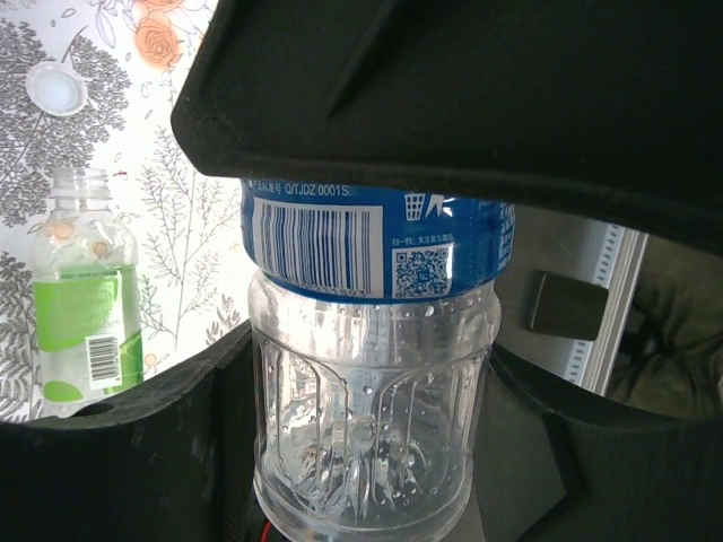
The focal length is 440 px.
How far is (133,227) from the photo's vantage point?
31.1cm

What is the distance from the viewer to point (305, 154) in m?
0.067

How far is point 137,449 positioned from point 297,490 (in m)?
0.058

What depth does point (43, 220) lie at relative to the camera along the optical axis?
11.11 inches

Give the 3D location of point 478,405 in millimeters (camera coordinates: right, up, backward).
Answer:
(31, -34, -112)

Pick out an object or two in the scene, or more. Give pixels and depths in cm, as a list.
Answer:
- blue-labelled bottle [374, 242]: 8.2 cm
- white cap [58, 87]: 27.5 cm

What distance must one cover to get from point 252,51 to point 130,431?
5.9 centimetres

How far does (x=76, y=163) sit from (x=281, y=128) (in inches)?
11.13

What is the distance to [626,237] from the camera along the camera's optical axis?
57.7 centimetres

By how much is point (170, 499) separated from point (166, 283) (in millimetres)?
279

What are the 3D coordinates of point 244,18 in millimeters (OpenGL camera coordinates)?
(-17, 38, -65)

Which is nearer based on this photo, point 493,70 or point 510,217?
point 493,70

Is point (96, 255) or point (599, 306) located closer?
point (96, 255)

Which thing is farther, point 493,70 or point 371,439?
point 371,439

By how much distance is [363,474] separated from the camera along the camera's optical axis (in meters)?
0.102

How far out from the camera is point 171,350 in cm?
33.9

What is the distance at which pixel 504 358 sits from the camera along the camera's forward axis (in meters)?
0.105

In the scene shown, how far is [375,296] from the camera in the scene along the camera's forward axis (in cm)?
8.7
